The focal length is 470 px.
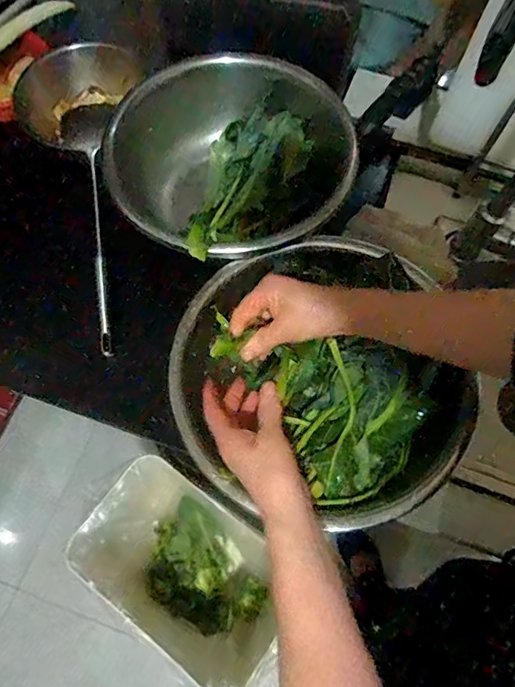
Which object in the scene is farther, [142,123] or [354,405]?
[142,123]

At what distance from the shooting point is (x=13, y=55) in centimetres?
75.2

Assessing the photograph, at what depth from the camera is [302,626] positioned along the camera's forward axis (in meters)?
0.343

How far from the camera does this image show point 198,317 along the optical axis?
546 millimetres

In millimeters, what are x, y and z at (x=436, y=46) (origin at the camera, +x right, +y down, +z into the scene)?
(298, -495, 787)

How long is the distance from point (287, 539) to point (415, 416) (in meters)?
0.220

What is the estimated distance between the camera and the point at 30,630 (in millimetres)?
1210

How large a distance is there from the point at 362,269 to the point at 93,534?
0.479 meters

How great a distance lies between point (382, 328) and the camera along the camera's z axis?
0.439 meters

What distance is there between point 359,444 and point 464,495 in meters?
0.174

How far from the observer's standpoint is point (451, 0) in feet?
2.370

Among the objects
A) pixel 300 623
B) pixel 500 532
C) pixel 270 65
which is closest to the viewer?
pixel 300 623

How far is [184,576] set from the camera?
0.739 m

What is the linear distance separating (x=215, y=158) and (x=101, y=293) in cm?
27.9

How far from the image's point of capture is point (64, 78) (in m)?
0.753

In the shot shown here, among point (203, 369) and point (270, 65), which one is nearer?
point (203, 369)

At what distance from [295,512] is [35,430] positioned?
117.1 cm

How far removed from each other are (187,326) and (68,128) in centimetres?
40.4

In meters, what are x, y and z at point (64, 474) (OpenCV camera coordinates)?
(-0.569, 0.387, 1.383)

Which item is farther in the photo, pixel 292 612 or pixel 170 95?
pixel 170 95

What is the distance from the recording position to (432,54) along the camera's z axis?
80.1 centimetres

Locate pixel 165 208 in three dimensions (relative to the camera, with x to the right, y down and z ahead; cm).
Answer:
(-14.1, -20.7, 72.0)

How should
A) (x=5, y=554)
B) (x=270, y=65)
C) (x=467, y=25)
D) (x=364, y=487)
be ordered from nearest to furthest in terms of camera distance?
(x=364, y=487)
(x=270, y=65)
(x=467, y=25)
(x=5, y=554)
